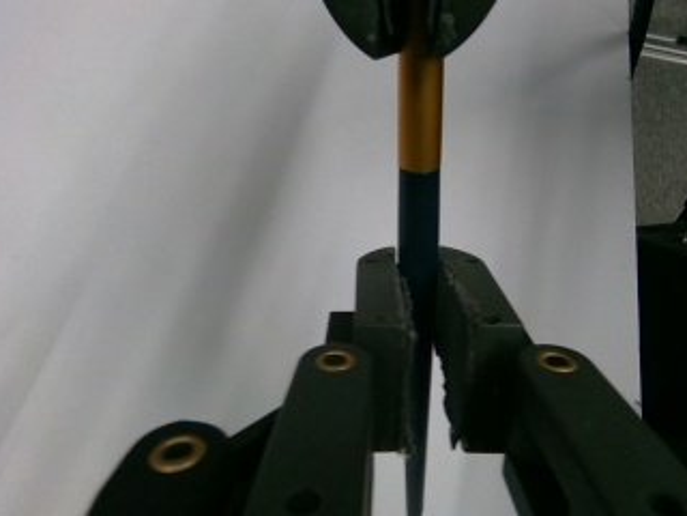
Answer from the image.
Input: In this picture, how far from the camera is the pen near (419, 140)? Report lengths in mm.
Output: 84 mm.
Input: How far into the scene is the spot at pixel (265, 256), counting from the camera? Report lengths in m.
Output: 0.229 m.
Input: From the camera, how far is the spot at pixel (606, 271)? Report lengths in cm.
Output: 22.0 cm.
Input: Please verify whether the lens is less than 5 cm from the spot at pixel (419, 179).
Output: No.
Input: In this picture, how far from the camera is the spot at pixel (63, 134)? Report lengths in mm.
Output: 264 mm.
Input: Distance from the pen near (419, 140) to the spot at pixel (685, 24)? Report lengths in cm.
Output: 156.8 cm.
